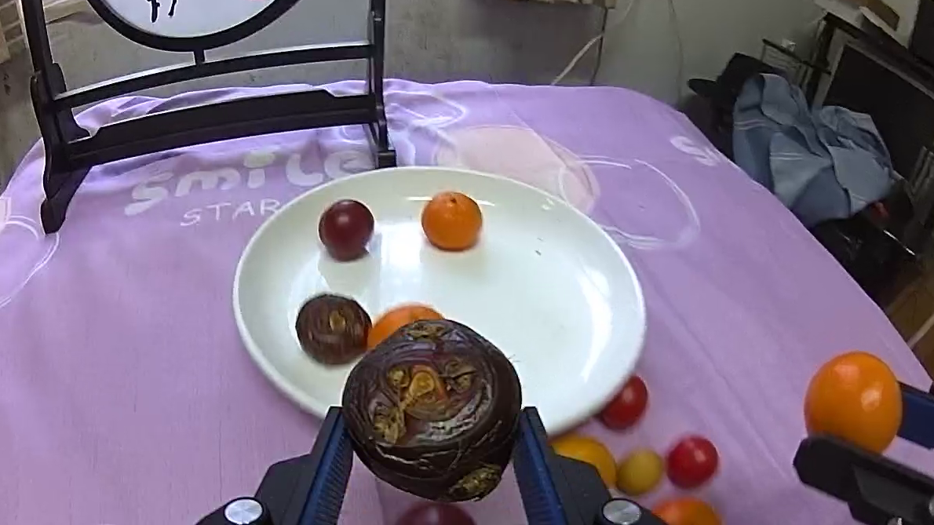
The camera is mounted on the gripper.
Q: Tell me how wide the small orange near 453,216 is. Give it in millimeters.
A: 44
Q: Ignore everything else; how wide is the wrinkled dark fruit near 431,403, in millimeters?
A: 42
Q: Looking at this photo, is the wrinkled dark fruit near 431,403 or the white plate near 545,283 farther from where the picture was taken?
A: white plate
